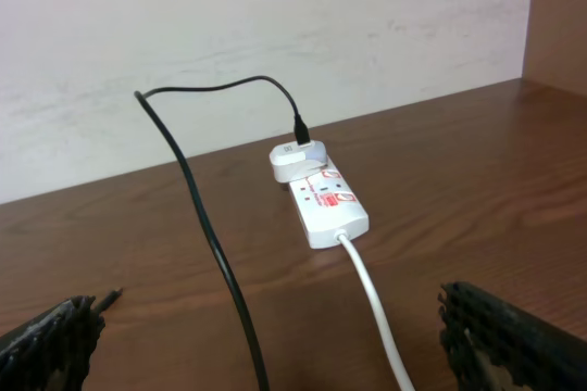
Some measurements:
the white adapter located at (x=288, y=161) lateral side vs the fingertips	right
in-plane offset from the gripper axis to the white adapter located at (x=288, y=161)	right by 3.3 centimeters, then down by 6.8 centimeters
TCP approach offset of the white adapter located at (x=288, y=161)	32.6 centimeters
